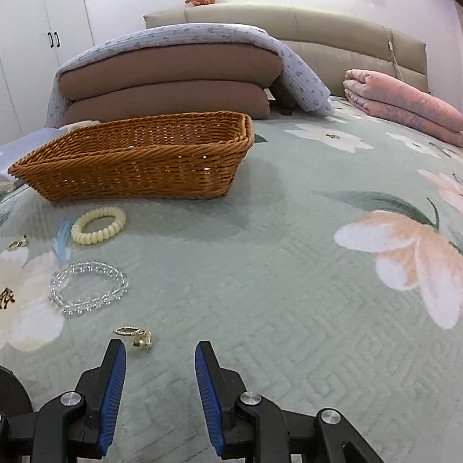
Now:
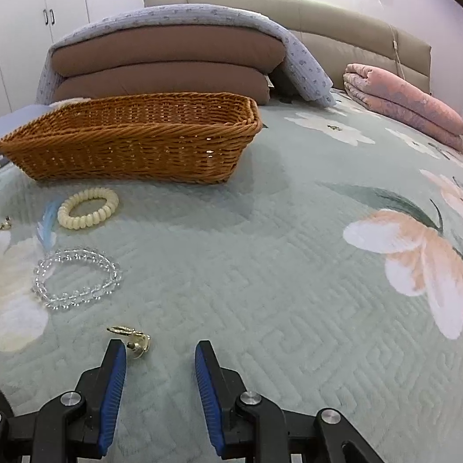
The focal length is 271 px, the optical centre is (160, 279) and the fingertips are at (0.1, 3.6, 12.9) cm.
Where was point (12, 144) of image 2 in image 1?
[26, 168]
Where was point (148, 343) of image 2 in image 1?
[150, 339]
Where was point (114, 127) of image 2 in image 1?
[119, 151]
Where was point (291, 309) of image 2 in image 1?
[282, 307]
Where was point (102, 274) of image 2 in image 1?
[111, 282]
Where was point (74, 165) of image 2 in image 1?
[85, 186]
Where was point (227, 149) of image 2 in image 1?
[222, 166]
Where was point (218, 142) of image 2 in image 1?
[213, 160]
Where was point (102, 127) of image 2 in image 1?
[108, 151]
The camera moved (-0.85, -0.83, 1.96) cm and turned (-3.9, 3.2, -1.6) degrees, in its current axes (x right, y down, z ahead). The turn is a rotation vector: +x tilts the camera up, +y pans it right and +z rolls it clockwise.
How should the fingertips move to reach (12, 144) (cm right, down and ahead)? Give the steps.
Same point in image 1: (26, 168)
Lens distortion: too large to triangulate
Depth ≈ 22.4 cm
Right of the camera ≈ -15.4 cm
Down from the camera ≈ -14.0 cm
Offset = (right, down, depth) − fingertips = (-15.4, -14.0, 22.4) − (0.1, 3.6, 12.9) = (-15.5, -17.6, 9.5) cm
Between the fingers? no
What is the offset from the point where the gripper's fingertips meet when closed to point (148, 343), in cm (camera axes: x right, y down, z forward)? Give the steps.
Same point in image 1: (150, 339)
Lens distortion: small
Corrected for the turn = (150, 339) rotated by (3.9, -3.2, 1.6) degrees = (134, 320)
Parallax in y = 320 − 343 = -23 px
Pixels from centre = 320 − 279 = 41 px
Depth = (focal length × move down − pixels from centre × move ahead) ÷ parallax = (271 × (-0.83) − 41 × 1.96) ÷ (-23) = (-224.93 − 80.36) ÷ (-23) = -305.29 ÷ (-23) = 13.3 cm
Right of the camera = (x − centre x) × depth ÷ focal length = (148 − 160) × 13.3 ÷ 271 = -0.6 cm
Down from the camera = (y − centre y) × depth ÷ focal length = (343 − 279) × 13.3 ÷ 271 = 3.1 cm
Offset = (right, down, depth) − fingertips = (-0.6, 3.1, 13.3) − (0.1, 3.6, 12.9) = (-0.7, -0.5, 0.4) cm
Between the fingers? yes
